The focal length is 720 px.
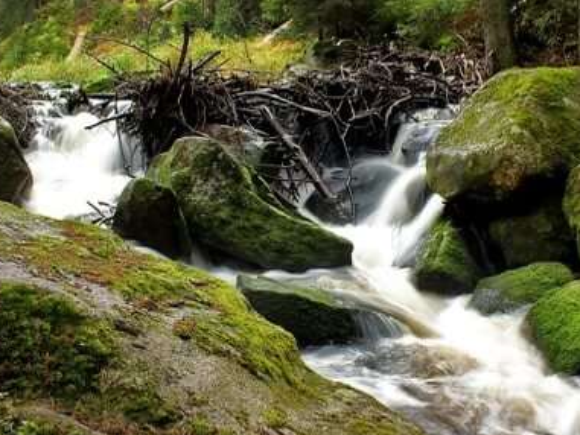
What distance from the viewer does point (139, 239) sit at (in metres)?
7.36

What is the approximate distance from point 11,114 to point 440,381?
8.58 meters

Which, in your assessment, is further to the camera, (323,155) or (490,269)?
(323,155)

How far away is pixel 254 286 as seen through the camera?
5788mm

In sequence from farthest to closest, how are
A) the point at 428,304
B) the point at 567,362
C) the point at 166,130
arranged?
1. the point at 166,130
2. the point at 428,304
3. the point at 567,362

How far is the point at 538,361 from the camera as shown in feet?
18.5

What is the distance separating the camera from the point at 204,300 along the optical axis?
3.12m

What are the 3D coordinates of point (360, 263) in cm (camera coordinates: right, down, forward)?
(80, 52, 817)

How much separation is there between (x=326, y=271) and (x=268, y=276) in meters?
0.68

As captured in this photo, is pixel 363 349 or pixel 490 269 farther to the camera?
pixel 490 269

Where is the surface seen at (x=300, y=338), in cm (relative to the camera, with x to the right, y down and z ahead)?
(9, 99, 599)

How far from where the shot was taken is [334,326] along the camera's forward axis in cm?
606

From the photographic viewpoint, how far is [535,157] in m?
7.22

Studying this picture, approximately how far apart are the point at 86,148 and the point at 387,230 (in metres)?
5.08

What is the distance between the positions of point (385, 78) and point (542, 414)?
735 cm

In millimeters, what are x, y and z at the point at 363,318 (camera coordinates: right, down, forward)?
(633, 866, 6235)

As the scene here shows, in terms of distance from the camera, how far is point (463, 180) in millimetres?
7438

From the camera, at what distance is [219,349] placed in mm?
2726

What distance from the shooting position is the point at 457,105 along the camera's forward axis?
11.3 meters

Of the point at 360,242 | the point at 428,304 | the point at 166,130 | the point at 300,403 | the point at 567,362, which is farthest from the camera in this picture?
the point at 166,130

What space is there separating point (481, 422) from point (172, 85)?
21.6 ft

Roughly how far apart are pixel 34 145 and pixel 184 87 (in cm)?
306
